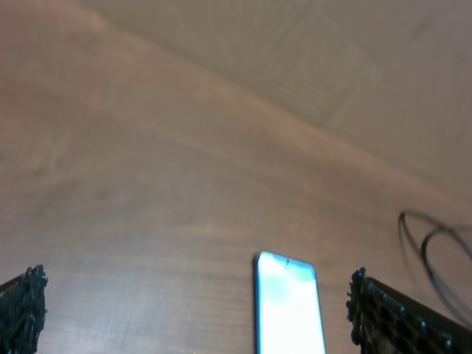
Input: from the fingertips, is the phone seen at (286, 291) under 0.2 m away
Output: No
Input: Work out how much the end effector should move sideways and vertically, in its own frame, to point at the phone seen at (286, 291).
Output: Right: 0.086 m / down: 0.171 m
